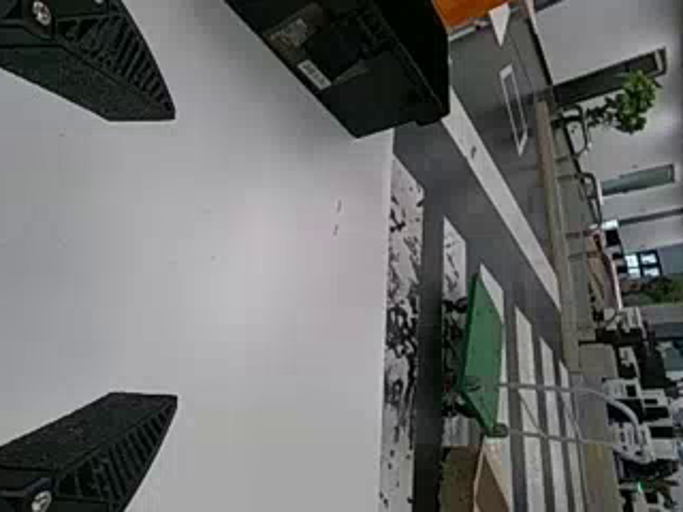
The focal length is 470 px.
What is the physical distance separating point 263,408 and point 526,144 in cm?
687.0

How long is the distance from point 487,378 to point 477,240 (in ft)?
4.539

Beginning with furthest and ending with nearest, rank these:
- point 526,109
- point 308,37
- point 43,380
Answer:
point 526,109 > point 308,37 > point 43,380

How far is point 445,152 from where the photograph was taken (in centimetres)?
341.2

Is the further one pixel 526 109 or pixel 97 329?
pixel 526 109

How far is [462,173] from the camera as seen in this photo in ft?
12.120

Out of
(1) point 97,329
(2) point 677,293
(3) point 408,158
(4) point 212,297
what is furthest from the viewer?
(2) point 677,293

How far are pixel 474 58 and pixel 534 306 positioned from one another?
2744 millimetres

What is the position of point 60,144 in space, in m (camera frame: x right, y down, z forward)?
(-0.202, -0.081, 0.334)

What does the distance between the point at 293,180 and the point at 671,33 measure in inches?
422.61

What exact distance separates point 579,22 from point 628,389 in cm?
686.2

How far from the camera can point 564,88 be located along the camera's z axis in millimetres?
9543

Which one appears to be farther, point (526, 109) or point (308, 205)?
point (526, 109)

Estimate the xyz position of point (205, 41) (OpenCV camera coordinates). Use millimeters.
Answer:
(-140, -222, 476)

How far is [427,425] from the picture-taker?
2.398 meters

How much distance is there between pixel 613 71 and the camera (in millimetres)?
9058

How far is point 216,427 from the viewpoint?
40.0 centimetres

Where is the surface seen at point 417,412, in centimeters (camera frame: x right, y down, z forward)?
(37.9, 78.5, 231.5)

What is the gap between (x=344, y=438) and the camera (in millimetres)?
546

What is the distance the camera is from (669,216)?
1062.6 cm

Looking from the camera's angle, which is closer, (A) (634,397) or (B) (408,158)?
(B) (408,158)

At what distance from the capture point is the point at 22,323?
29.2 centimetres

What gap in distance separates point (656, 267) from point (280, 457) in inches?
524.58
